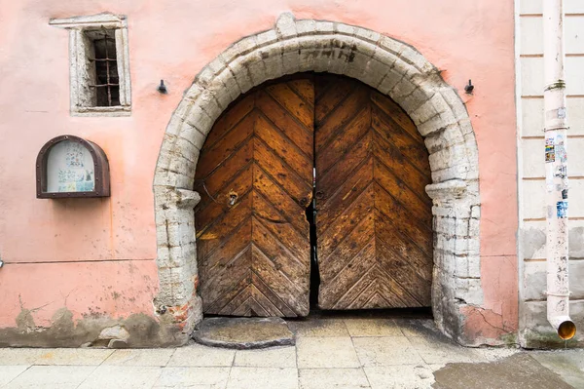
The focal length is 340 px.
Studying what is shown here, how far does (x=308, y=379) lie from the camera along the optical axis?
2348 mm

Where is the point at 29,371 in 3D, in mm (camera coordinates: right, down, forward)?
(-1899, 1282, 2465)

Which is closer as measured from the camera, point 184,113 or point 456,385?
point 456,385

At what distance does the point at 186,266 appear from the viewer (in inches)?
114

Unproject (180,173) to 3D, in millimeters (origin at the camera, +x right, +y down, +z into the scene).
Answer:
(-935, -180, 2855)

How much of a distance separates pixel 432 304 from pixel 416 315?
0.80 feet

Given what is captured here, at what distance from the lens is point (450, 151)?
9.45 ft

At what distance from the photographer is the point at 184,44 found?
2803 millimetres

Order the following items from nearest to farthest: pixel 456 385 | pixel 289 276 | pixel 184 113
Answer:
pixel 456 385, pixel 184 113, pixel 289 276

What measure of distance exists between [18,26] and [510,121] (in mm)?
4132

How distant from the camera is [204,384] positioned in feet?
7.56

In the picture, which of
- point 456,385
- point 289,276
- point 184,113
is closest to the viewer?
point 456,385

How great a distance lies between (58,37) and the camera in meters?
2.80

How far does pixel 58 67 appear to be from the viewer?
110 inches

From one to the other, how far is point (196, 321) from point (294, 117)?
2087mm

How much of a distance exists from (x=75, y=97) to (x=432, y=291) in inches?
141

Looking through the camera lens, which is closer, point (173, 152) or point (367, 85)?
point (173, 152)

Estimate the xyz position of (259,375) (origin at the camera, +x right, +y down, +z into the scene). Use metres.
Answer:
(-0.23, 1.27, 2.39)

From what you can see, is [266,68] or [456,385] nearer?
[456,385]

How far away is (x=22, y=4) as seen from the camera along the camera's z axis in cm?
280

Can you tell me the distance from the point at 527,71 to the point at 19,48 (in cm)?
418

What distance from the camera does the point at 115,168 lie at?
279 cm

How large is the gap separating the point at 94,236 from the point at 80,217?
0.63 ft
